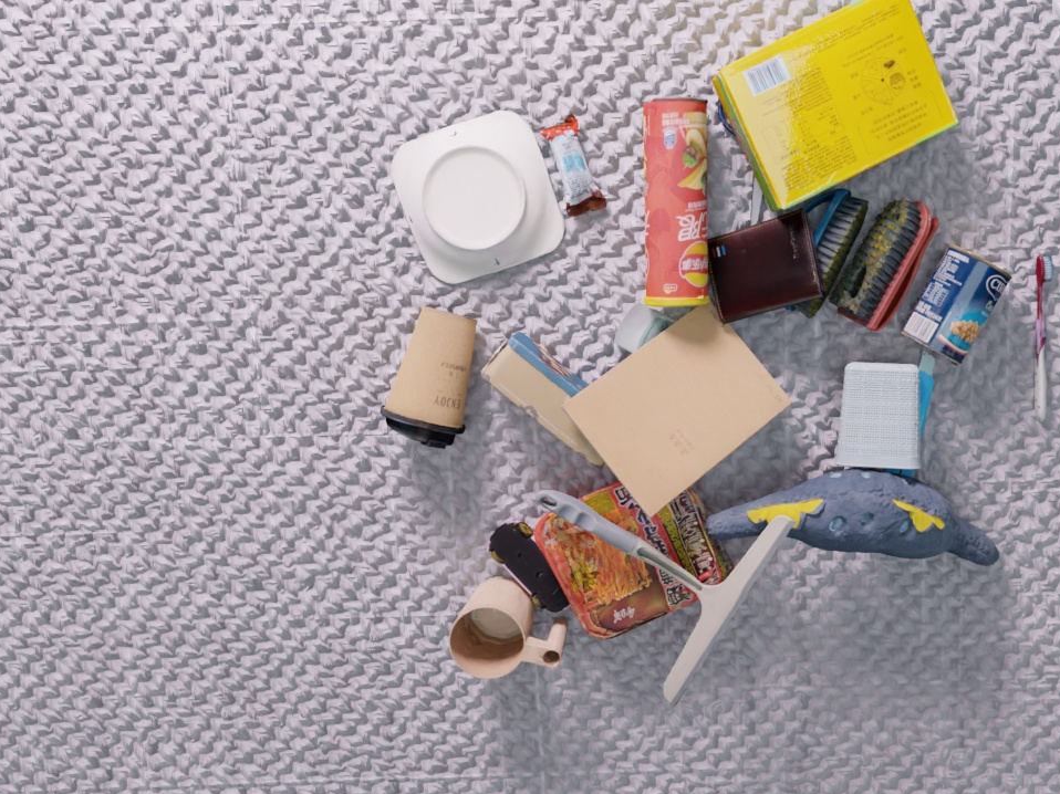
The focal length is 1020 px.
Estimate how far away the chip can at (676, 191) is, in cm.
107.9
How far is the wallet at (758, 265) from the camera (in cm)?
108.6
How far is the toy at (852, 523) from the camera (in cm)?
110.3
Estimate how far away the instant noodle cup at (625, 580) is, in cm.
114.3
